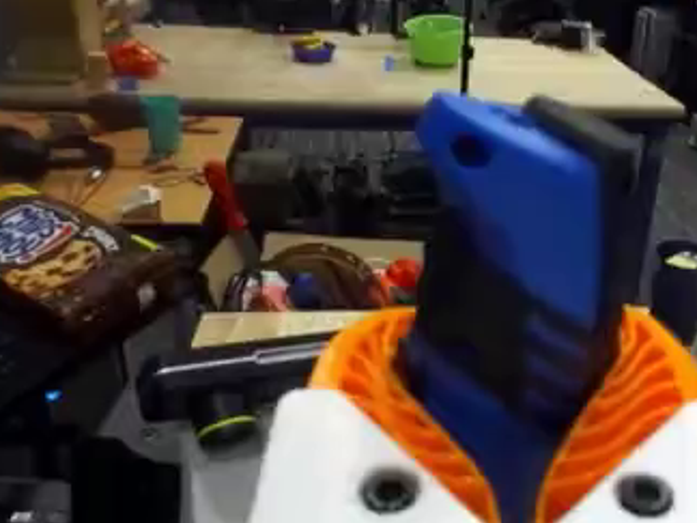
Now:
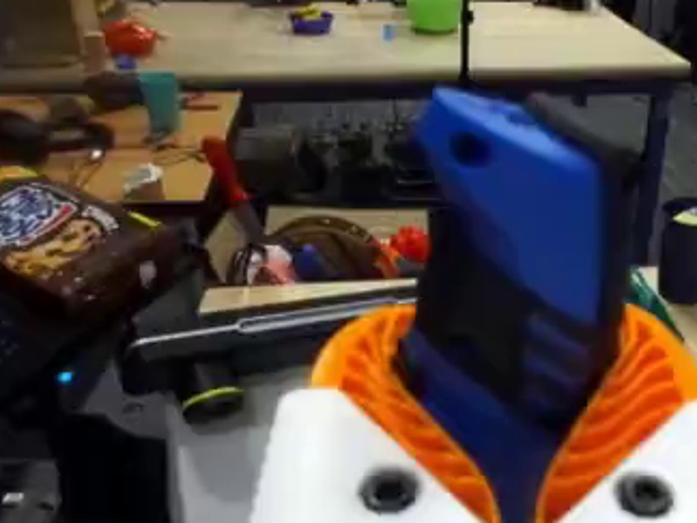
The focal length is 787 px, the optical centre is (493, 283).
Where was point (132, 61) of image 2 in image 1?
[134, 82]
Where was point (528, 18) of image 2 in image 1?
[526, 55]
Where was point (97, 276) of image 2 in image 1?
[96, 296]
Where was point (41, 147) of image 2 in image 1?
[41, 164]
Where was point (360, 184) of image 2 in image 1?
[355, 212]
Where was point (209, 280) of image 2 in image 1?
[204, 305]
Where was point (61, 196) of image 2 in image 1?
[63, 216]
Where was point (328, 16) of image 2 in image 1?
[329, 45]
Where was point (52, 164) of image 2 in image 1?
[51, 182]
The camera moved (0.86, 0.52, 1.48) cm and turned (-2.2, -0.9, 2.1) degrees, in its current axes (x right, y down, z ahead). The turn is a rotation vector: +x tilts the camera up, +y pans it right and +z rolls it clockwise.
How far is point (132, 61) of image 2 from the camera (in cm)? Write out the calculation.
In image 1: (134, 82)
Lens distortion: small
Corrected for the turn = (134, 82) rotated by (2.2, 0.9, -2.1) degrees = (138, 64)
Disparity in x = 138 - 132 = 6 px, too small to triangulate
Estimated depth ≈ 250.9 cm
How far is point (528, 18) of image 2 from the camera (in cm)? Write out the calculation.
In image 1: (526, 55)
Lens distortion: small
Corrected for the turn = (526, 55) rotated by (2.2, 0.9, -2.1) degrees = (530, 20)
Disparity in x = 530 - 528 = 2 px, too small to triangulate
Estimated depth ≈ 346.7 cm
